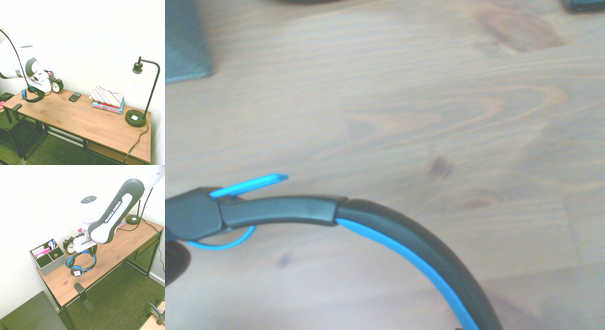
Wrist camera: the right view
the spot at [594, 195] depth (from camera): 25.6 centimeters
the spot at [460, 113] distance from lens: 25.9 centimeters
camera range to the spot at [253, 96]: 26.0 centimeters
